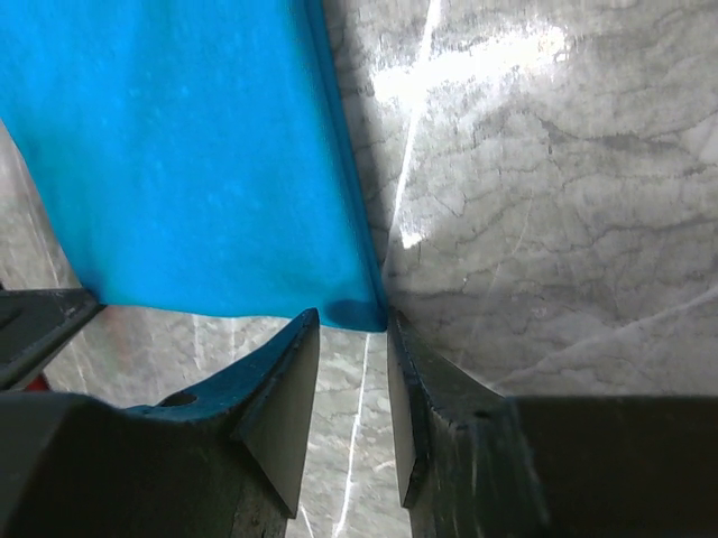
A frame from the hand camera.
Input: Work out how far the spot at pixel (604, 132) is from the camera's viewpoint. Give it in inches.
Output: 3.8
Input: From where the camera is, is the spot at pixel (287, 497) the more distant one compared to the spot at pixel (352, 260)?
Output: no
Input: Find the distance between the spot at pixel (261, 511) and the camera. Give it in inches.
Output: 3.1
